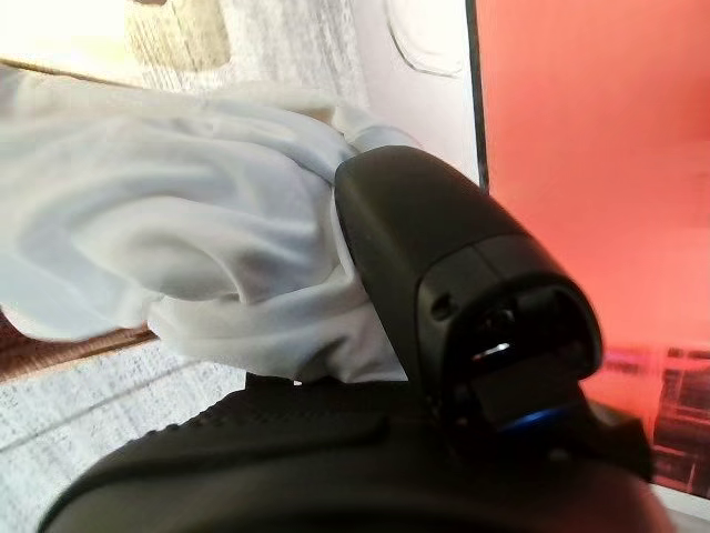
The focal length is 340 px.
In camera coordinates, the spot at (78, 416) has a depth of 63.8 centimetres.
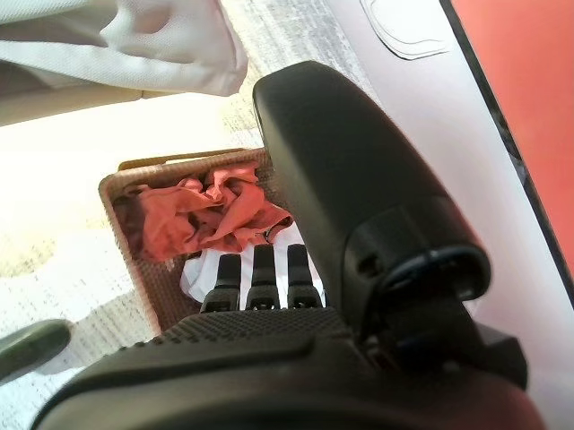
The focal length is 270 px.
In camera coordinates, the spot at (180, 288) has a depth of 47.1 centimetres.
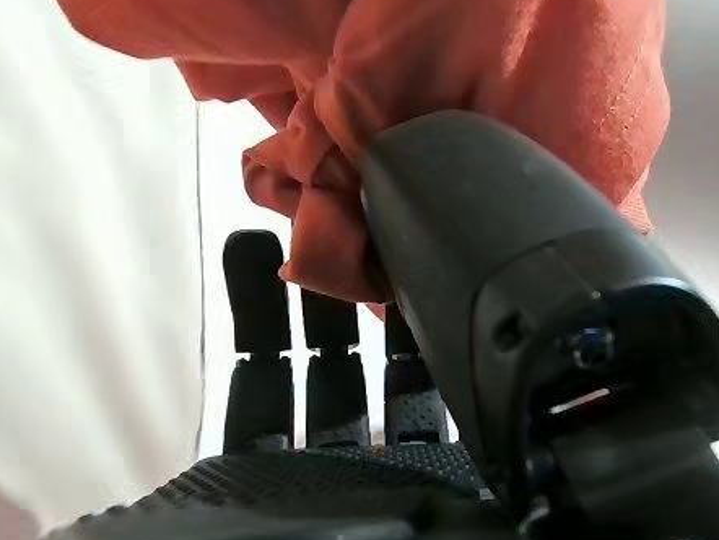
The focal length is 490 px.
In camera coordinates, the spot at (207, 412) has a depth of 57.6 centimetres.
